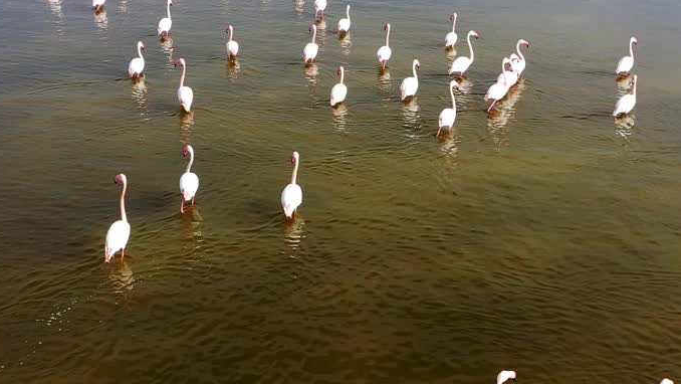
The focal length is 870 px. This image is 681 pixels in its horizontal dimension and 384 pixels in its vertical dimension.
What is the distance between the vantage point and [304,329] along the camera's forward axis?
65.3 ft

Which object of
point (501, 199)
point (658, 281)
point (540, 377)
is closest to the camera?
point (540, 377)

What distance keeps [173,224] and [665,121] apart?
1890cm

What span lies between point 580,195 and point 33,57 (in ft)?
79.1

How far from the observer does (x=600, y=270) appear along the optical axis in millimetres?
22291

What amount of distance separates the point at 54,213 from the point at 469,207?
1192 centimetres

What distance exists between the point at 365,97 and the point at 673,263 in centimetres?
1499

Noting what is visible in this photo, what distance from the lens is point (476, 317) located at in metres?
20.4

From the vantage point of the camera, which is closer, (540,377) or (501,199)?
(540,377)

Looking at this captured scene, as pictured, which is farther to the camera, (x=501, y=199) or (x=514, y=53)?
(x=514, y=53)

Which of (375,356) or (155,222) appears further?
(155,222)

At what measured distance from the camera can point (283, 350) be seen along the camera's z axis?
19.2 m

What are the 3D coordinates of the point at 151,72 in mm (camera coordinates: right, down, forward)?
(-7933, -4998, 36368)

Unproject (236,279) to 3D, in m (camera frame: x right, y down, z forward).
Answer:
(-2.58, 2.18, 21.67)

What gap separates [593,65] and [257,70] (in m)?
14.8

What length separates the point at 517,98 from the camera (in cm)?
3428

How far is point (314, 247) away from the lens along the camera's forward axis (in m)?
23.2

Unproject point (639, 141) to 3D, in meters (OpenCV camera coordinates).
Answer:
(10.54, -1.79, 30.33)

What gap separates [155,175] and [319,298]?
8.71 meters

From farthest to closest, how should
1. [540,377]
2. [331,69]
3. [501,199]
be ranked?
[331,69] → [501,199] → [540,377]

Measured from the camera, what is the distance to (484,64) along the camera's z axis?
3796 cm

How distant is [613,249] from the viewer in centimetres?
2325

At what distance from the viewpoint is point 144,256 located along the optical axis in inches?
890
